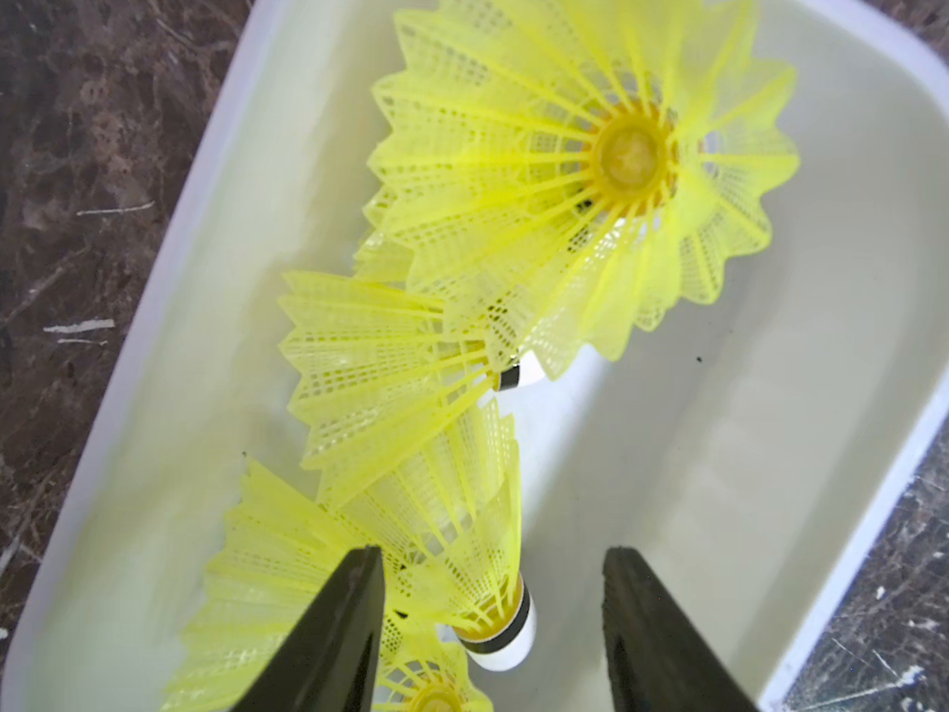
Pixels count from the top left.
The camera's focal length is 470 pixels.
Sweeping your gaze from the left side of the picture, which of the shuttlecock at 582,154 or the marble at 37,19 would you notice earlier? The marble.
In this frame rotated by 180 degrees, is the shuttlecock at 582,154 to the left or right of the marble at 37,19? Left.
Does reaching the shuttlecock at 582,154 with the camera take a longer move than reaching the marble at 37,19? No.
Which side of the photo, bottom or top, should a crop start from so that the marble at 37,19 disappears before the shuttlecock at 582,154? Top.
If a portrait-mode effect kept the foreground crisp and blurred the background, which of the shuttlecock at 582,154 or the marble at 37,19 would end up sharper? The shuttlecock.
